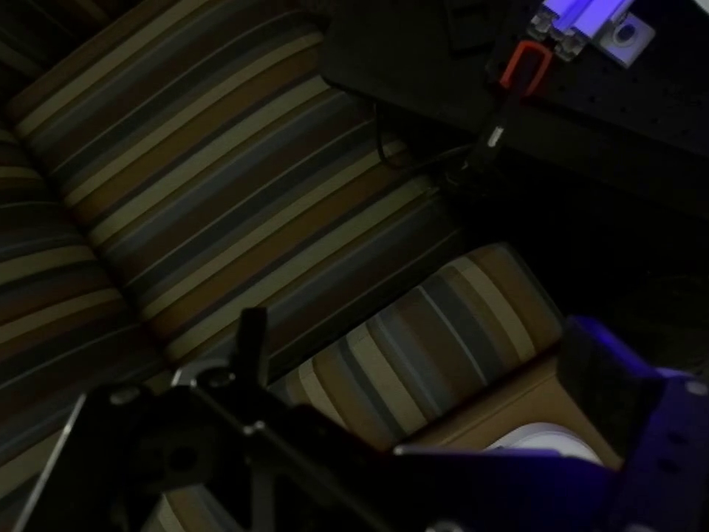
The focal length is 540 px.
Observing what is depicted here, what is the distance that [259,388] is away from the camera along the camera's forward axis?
113mm

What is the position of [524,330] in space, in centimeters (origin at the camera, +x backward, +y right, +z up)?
(-57.6, 17.6, -6.7)

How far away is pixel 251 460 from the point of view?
9.5 cm

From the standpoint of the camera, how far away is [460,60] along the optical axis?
1.550 feet

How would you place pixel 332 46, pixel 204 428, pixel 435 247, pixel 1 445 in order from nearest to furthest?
1. pixel 204 428
2. pixel 332 46
3. pixel 1 445
4. pixel 435 247

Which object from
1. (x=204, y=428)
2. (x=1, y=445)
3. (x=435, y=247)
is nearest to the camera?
(x=204, y=428)

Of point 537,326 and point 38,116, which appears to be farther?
point 38,116

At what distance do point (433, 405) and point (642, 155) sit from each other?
304 mm

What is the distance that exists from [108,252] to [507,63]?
1.999ft

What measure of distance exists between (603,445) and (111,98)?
2.566 feet

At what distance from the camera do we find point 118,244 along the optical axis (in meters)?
0.79

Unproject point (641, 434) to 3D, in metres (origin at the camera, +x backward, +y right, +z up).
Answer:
(-0.096, 0.049, -0.029)

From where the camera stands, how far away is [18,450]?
53.7 cm

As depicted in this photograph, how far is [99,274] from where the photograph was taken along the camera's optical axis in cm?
72.8

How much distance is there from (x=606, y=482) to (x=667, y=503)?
0.049 feet

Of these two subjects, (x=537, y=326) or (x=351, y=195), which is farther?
(x=351, y=195)

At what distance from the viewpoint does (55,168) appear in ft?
2.62

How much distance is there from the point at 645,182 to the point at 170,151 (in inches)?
24.22

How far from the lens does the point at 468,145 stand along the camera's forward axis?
19.59 inches

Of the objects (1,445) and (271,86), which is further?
(271,86)

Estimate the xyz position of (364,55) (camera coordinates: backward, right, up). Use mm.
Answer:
(-477, 8, 184)

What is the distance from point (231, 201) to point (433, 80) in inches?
15.70

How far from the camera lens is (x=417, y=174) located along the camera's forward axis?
0.79 meters
